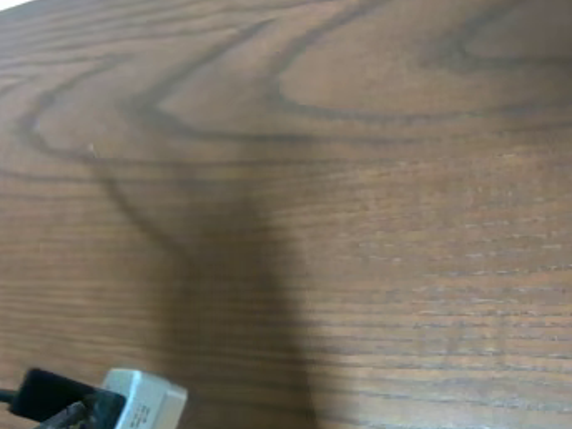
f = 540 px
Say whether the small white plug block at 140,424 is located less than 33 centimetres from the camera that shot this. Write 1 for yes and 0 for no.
1
